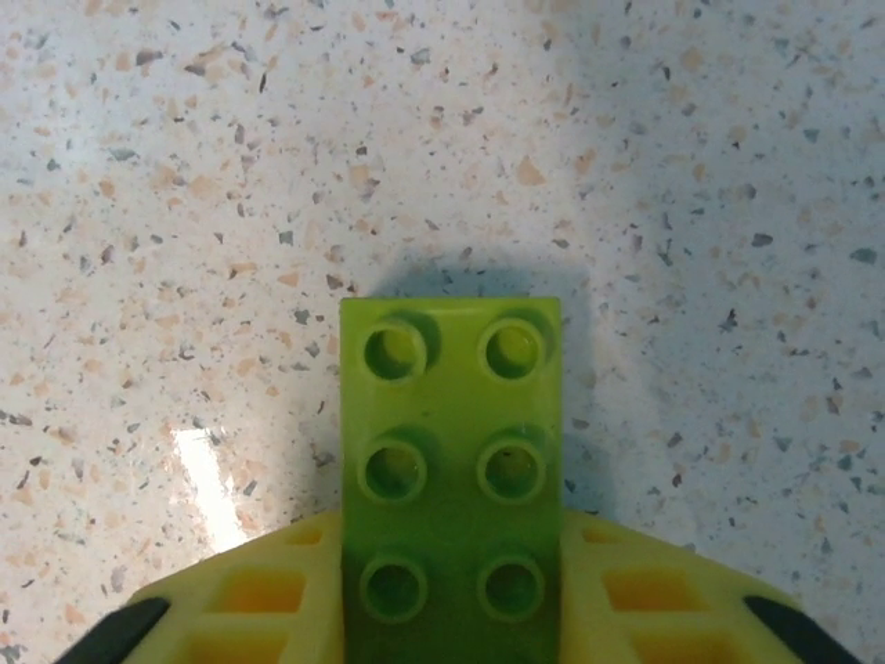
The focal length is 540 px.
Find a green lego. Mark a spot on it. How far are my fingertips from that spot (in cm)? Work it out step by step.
Where the fingertips would meet: pixel (452, 538), depth ~ 9.3 cm
Green lego: pixel (452, 379), depth ~ 7.7 cm
Ahead = object depth - fingertip depth = 7.7 - 9.3 = -1.6 cm
Right of the fingertips ~ 0.0 cm
Down from the fingertips ~ -2.9 cm
Total distance = sqrt(ahead**2 + right**2 + down**2) = sqrt((-1.6)**2 + 0.0**2 + (-2.9)**2) = 3.3 cm
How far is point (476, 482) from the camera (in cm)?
7.7
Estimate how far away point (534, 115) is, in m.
0.094
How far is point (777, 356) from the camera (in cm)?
9.6
